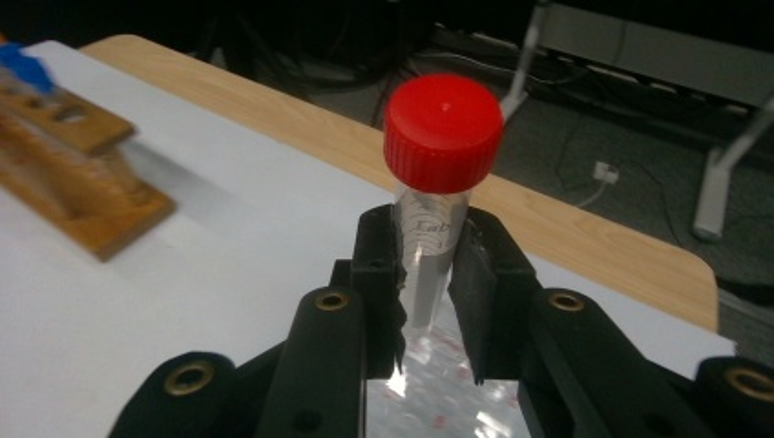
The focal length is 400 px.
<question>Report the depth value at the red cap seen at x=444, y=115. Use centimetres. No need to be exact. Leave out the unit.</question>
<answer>6</answer>
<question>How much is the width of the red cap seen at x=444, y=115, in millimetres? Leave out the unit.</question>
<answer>17</answer>
